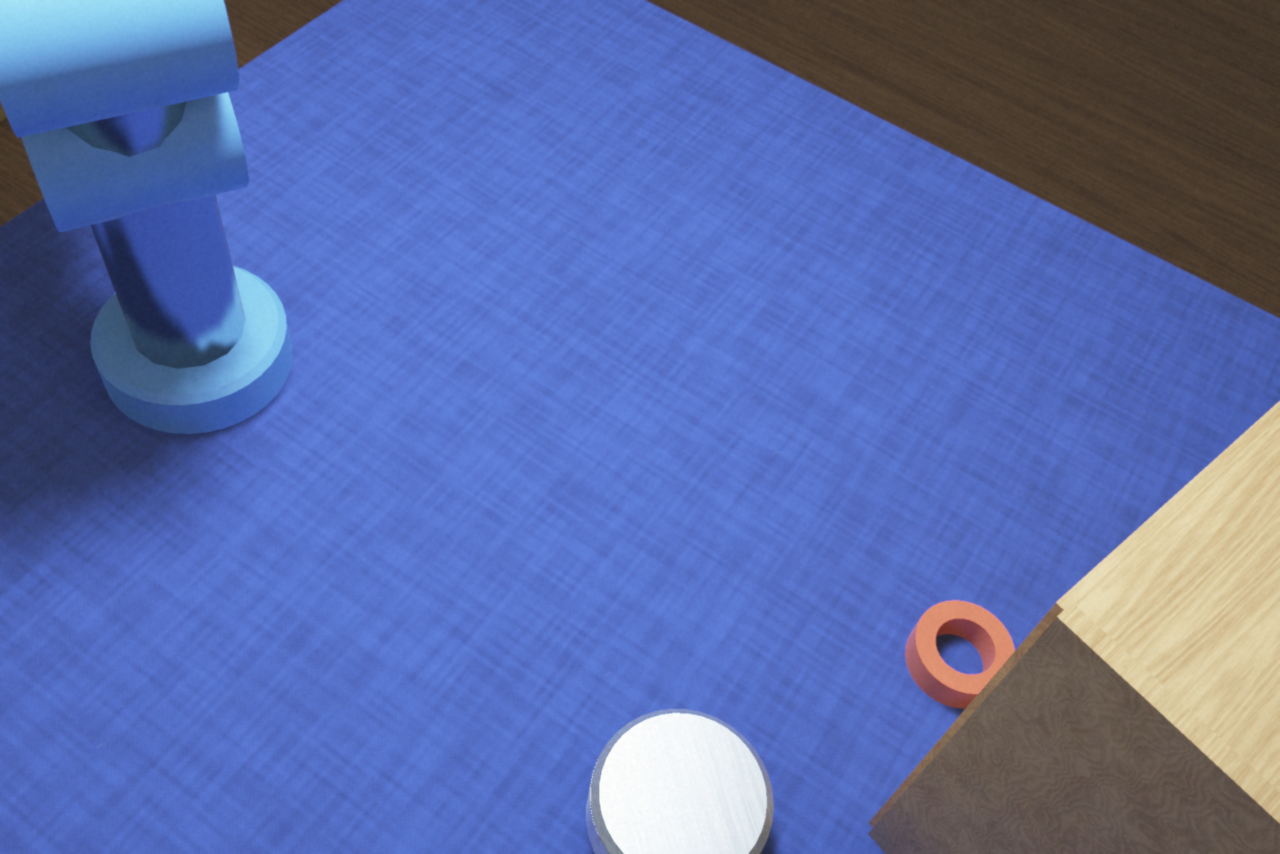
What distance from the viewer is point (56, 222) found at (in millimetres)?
531

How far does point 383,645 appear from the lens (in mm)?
608

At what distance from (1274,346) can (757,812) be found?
0.508 meters

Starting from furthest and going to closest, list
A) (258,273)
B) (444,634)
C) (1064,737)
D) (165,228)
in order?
(258,273)
(444,634)
(165,228)
(1064,737)

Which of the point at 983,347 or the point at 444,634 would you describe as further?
the point at 983,347

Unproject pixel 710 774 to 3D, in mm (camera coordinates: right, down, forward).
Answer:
(33, 161, 551)

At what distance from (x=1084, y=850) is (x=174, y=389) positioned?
1.621 feet

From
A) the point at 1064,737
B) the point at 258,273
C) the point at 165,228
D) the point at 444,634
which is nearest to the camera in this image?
the point at 1064,737

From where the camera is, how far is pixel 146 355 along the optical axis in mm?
650

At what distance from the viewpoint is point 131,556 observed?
62.1 cm

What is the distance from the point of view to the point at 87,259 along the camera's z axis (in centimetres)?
73.3

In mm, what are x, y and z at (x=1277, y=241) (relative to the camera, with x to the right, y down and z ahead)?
(1107, -322, 2071)

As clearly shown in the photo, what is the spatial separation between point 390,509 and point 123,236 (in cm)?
19.4

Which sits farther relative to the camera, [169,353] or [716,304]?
[716,304]

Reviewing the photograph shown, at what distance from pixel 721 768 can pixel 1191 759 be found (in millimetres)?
232

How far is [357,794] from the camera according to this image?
563 millimetres

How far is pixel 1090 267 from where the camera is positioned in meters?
0.826

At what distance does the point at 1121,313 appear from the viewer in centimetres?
80.3

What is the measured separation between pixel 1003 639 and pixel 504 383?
12.47 inches

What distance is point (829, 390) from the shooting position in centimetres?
73.7

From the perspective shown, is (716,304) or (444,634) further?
(716,304)

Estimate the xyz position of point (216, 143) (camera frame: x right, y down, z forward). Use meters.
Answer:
(-0.190, -0.127, 0.536)

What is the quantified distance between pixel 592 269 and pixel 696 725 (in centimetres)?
32.6
